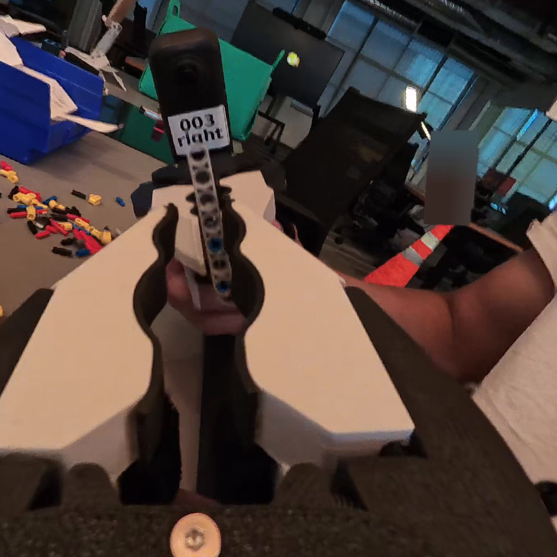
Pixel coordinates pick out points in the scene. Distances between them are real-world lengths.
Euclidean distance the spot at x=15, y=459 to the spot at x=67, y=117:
56.1 centimetres.
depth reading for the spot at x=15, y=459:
5.9 centimetres.
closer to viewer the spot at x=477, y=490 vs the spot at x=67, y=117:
The spot at x=477, y=490.
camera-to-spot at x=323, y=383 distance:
7.8 centimetres.
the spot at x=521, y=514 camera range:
6.5 centimetres.
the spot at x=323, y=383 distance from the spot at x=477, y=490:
2.5 centimetres.
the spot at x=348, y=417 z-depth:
7.3 centimetres.
